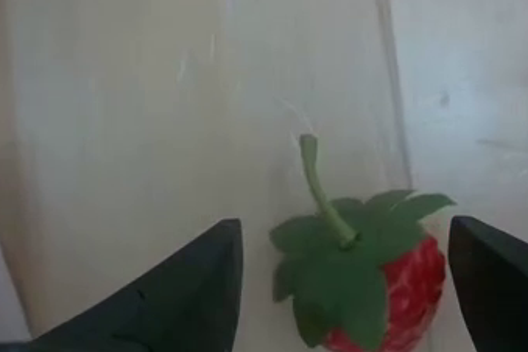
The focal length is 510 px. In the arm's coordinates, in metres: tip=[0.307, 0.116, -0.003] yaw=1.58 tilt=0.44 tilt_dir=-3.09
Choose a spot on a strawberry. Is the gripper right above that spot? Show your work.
Strawberry: pixel (362, 270)
Spot straight below the gripper: (348, 235)
Offset right in the image ≈ 0.002 m
Offset up in the image ≈ -0.006 m
Image right, in the arm's axes = (cos(yaw), sin(yaw)) = (cos(1.58), sin(1.58)) = (-0.009, 1.000)
Image up, in the arm's axes = (-sin(yaw), cos(yaw)) = (-1.000, -0.009)
Move = offset right · image right + offset up · image up = 0.002 · (-0.009, 1.000) + (-0.006) · (-1.000, -0.009) = (0.006, 0.002) m
Goal = tip + move = (0.307, 0.116) + (0.006, 0.002) = (0.313, 0.118) m
Length of the move = √(0.006² + 0.002²) = 0.006 m
Lined up (within 0.02 m)? 0.006 < 0.02, so yes
